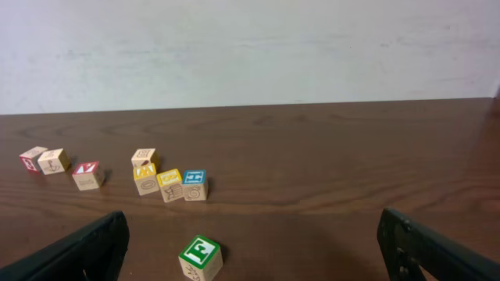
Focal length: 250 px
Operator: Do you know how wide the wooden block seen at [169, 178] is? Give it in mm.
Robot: 29 mm
